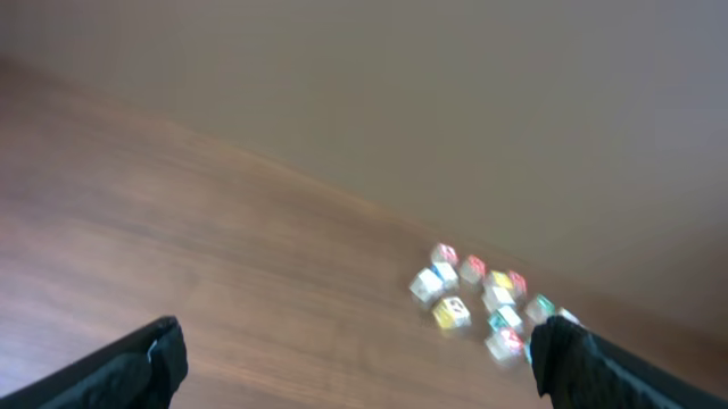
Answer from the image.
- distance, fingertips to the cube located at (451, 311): 42.0 cm
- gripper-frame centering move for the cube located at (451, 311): right 11.3 cm, then down 26.7 cm
